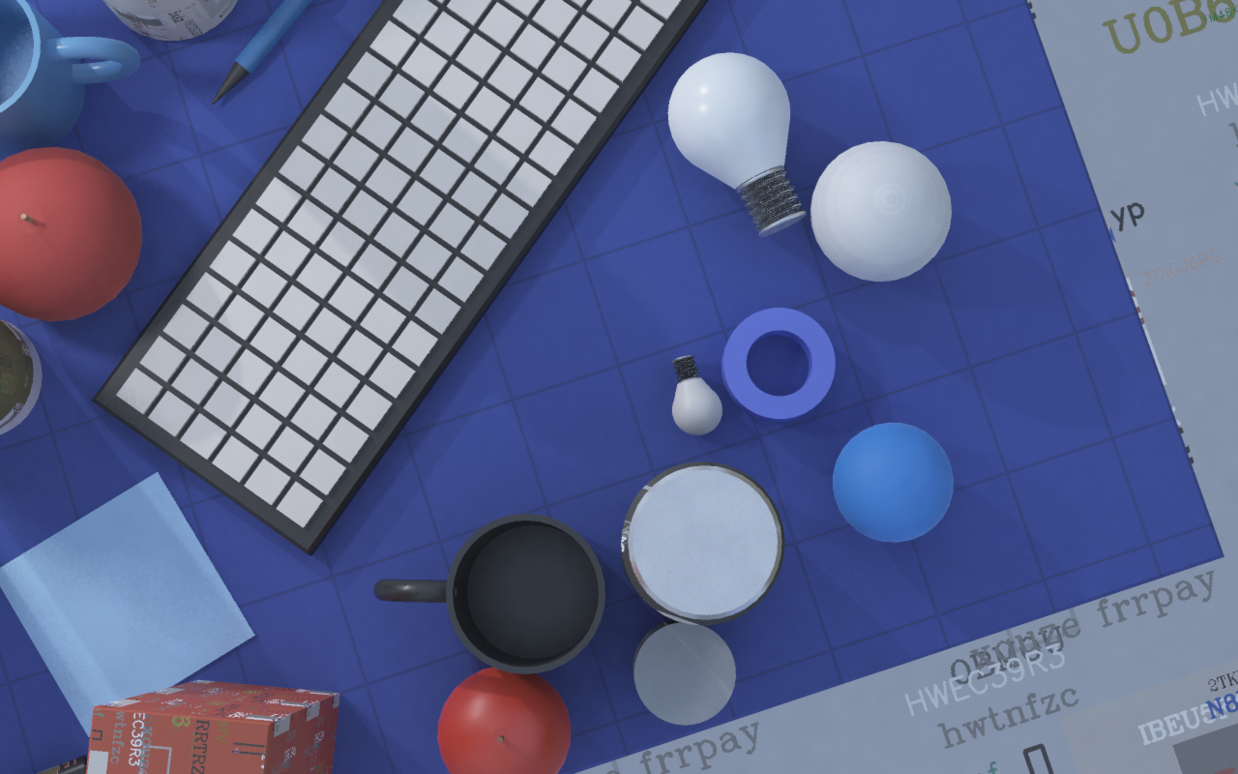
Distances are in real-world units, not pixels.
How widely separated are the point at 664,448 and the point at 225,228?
0.239 meters

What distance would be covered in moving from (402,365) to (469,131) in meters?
0.119

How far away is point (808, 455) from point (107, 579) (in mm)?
345

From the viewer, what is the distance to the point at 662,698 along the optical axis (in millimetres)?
914

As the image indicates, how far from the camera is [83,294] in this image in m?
0.930

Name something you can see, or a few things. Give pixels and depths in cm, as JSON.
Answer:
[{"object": "bulb", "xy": [694, 400], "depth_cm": 95.9}, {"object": "tile", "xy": [124, 601], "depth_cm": 97.0}]

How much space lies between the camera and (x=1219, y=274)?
1.639 meters

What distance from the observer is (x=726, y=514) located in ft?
2.765

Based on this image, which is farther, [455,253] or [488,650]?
[455,253]

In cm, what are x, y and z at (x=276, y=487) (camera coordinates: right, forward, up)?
(-16.4, 96.1, -4.8)

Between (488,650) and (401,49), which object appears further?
(401,49)

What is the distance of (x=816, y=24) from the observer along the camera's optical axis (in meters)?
1.000

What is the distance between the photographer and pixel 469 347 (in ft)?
3.229

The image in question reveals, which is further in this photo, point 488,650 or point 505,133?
point 505,133

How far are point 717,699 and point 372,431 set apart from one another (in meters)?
0.210

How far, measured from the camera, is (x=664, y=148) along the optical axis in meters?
0.994

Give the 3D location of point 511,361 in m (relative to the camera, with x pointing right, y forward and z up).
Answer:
(-0.053, 0.984, 0.013)

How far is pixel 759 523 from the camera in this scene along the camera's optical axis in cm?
84.3
